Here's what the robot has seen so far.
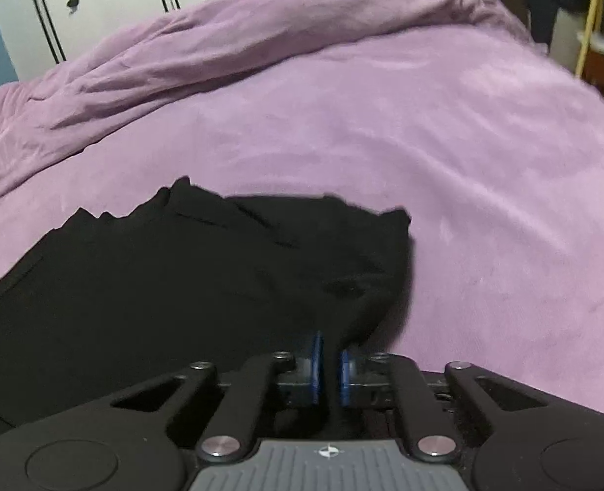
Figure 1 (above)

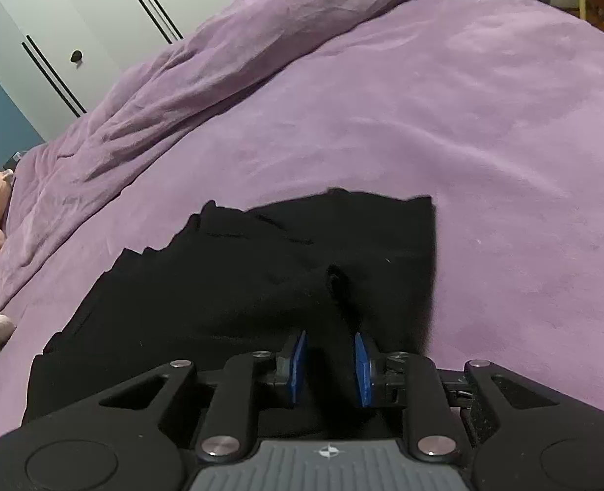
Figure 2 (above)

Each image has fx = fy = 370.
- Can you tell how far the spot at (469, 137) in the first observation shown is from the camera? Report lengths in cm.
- 25.8 cm
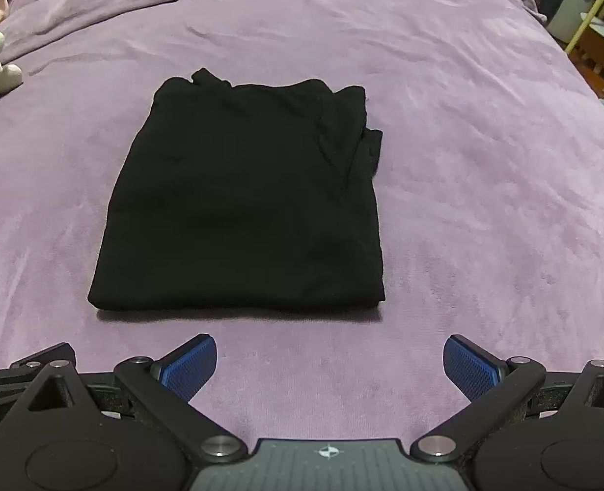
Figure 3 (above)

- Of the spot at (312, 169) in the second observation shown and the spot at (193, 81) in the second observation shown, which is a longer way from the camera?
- the spot at (193, 81) in the second observation shown
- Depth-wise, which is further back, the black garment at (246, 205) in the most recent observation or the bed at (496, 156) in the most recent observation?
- the bed
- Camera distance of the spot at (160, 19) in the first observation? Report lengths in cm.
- 68.8 cm
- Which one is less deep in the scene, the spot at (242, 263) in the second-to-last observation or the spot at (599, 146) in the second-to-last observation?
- the spot at (599, 146) in the second-to-last observation
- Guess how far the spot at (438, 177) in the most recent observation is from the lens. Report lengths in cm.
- 31.2 cm
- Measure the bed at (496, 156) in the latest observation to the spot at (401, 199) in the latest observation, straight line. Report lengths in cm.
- 12.7 cm
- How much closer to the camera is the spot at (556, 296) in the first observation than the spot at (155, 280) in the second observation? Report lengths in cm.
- 16.4 cm
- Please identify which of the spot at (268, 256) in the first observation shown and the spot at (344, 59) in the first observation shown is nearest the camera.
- the spot at (268, 256) in the first observation shown
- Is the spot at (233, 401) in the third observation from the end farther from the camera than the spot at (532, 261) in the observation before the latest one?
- no
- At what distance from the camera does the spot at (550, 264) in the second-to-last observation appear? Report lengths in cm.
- 13.9 cm
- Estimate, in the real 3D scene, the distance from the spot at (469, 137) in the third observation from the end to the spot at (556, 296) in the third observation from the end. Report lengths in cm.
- 15.9 cm
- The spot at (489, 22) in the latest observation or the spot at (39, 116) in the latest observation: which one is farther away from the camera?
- the spot at (489, 22) in the latest observation
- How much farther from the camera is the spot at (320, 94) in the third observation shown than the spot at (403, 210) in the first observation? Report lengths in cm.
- 14.4 cm
